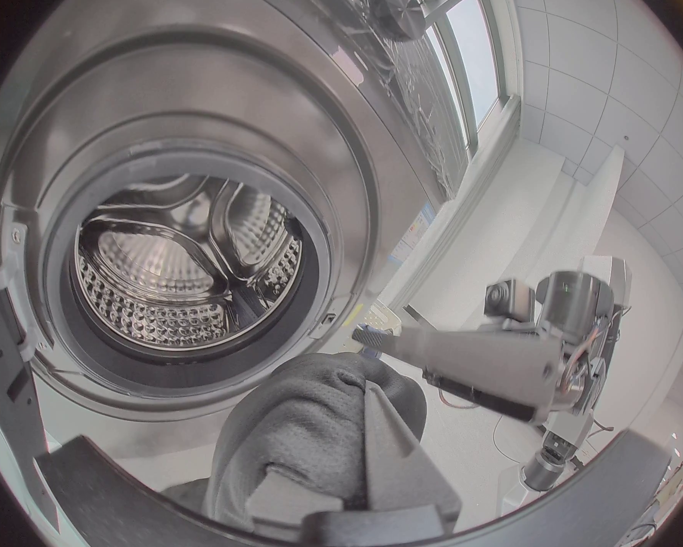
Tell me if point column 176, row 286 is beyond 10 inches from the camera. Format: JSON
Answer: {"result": true}
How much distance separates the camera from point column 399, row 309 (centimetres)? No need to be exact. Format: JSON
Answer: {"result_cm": 229}
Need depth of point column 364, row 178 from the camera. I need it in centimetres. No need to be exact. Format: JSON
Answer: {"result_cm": 20}
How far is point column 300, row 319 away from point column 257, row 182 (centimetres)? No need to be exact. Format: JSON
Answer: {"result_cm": 21}
